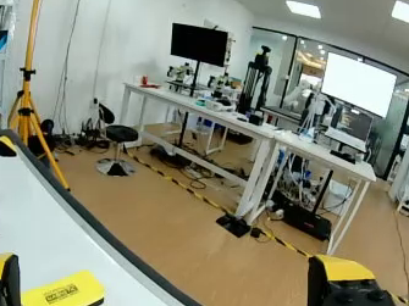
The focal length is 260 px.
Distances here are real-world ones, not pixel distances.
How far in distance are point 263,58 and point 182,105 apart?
261.7cm

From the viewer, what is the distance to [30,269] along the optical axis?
285 mm

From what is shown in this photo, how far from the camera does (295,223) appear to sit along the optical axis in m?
2.126

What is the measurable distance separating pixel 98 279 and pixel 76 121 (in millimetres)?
2683

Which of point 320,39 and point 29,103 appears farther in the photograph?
point 320,39

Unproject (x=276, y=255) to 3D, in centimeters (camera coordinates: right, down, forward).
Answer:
(53.5, 72.5, 169.5)

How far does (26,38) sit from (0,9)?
43.7cm

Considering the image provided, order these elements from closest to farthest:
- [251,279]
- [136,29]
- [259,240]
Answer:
[251,279] < [259,240] < [136,29]

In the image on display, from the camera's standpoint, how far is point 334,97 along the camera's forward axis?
6.179ft

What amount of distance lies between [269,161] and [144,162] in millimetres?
1277

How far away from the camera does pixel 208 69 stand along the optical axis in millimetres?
4020

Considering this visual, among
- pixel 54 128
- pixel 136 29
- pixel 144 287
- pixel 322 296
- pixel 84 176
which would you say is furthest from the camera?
pixel 136 29

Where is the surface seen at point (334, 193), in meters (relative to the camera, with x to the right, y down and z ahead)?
(1.436, 0.436, 2.556)

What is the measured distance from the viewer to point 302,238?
1.978 metres

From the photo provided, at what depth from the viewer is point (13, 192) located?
42.1 centimetres

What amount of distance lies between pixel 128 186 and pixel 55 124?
116.3cm

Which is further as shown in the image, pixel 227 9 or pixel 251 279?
pixel 227 9

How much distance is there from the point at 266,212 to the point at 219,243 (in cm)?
73.0

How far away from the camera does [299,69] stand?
533.6 centimetres

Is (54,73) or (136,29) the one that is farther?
(136,29)

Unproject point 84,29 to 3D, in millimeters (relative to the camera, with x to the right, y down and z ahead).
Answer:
(-1228, -1323, 2289)

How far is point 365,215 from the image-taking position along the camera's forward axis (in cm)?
268.8

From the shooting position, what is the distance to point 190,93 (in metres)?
2.583
